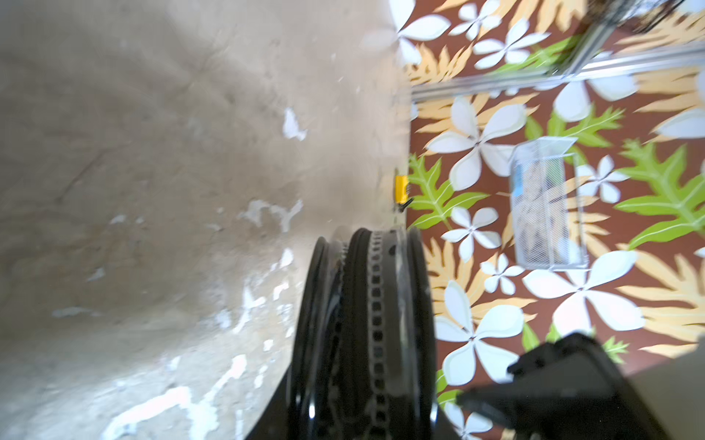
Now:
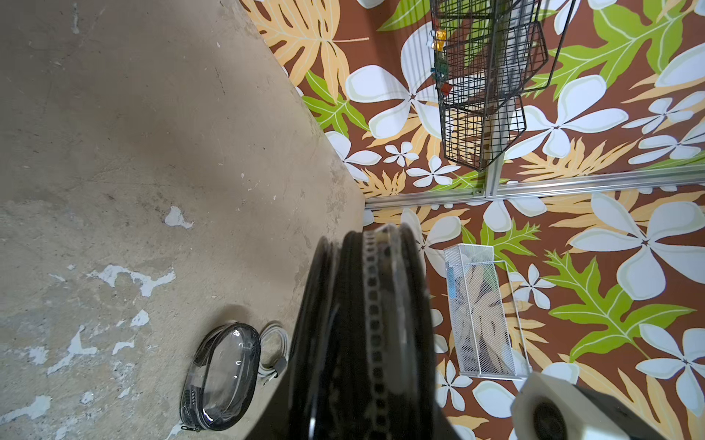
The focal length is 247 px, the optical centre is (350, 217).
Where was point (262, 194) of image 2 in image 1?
[349, 86]
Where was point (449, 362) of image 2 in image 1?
[502, 255]
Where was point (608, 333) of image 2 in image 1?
[676, 222]
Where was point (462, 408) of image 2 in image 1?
[511, 292]
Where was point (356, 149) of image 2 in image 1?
[420, 13]
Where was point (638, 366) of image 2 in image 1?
[697, 252]
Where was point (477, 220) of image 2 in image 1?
[547, 108]
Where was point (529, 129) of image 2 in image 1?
out of view
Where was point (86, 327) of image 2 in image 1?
[251, 279]
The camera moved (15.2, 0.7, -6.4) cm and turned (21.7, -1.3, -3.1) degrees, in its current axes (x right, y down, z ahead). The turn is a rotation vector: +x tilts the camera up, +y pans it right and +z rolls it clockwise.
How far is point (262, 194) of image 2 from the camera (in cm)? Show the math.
In image 1: (349, 86)
Lens distortion: small, but non-square pixels can throw off triangulation
Estimated depth ~ 39.7 cm
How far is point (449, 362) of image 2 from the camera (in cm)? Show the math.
In image 1: (502, 255)
Lens distortion: small, but non-square pixels can throw off triangulation
Estimated depth ~ 62.6 cm
